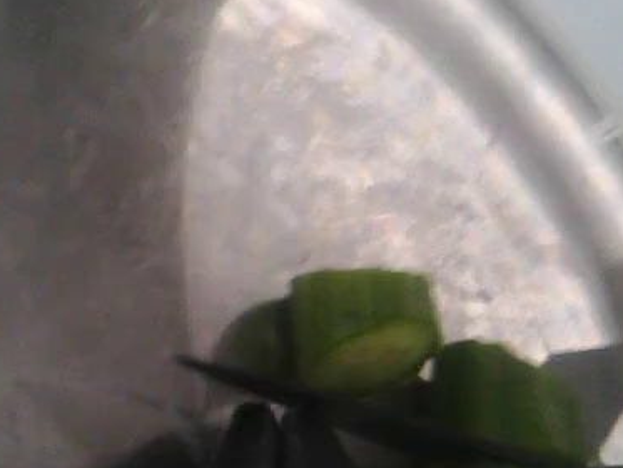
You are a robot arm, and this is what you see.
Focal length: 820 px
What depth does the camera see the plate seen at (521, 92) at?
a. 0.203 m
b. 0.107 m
a

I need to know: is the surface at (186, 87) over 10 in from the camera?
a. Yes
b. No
b

